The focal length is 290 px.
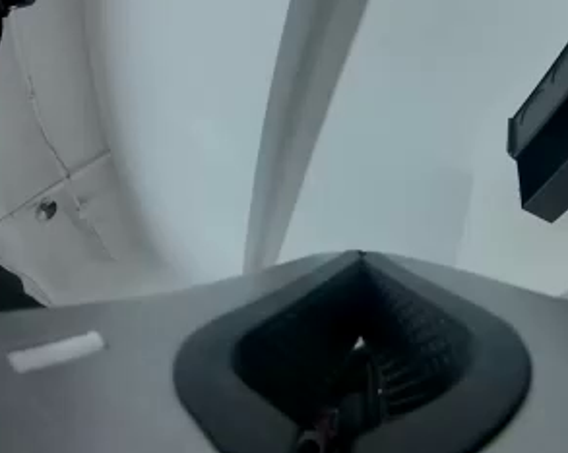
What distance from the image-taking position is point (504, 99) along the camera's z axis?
0.565m

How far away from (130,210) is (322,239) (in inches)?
84.29

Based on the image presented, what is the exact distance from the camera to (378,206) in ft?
3.585

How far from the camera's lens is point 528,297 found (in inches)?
2.60

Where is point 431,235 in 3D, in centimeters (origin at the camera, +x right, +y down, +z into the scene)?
(53.8, 5.9, 103.8)

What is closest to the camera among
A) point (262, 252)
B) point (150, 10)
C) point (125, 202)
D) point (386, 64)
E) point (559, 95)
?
point (559, 95)

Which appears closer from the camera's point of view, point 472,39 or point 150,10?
point 472,39

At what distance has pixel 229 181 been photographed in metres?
1.320

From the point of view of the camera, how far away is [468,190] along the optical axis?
2.684ft

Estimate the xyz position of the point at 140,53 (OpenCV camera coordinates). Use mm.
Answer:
(-741, -760, 1239)

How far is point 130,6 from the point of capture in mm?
1095

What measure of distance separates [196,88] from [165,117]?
0.375 m

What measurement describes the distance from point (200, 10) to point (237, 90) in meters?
0.311

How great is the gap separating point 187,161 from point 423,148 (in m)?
1.142

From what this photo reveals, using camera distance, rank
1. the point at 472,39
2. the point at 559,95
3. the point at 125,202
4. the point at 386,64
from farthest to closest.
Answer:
the point at 125,202
the point at 386,64
the point at 472,39
the point at 559,95

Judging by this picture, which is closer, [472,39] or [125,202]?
[472,39]

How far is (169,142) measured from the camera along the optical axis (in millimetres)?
1497

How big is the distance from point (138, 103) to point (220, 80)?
0.801m

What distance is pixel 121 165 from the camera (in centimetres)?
229.6

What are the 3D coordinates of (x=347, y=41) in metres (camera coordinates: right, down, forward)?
(0.171, -0.535, 0.728)

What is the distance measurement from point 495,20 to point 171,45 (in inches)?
46.35

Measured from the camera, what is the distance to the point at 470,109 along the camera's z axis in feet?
2.109

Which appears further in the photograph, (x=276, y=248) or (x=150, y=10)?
(x=276, y=248)
